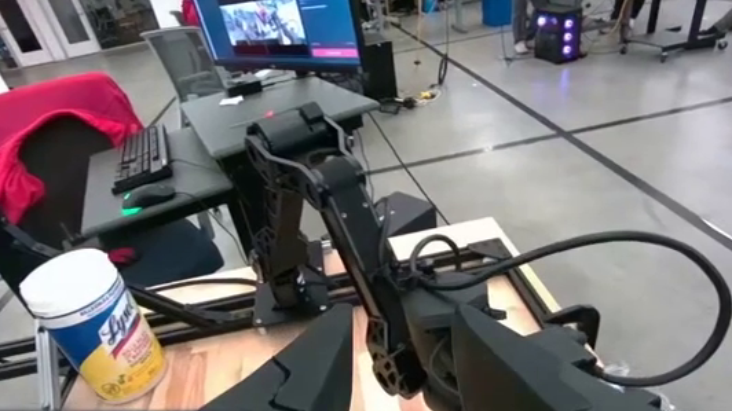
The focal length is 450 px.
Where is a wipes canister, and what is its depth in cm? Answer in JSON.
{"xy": [74, 293], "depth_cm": 55.7}
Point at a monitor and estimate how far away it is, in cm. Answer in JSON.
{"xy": [267, 32], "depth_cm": 110.8}
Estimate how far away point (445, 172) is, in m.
2.927
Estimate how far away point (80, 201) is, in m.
1.527
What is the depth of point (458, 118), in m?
3.632
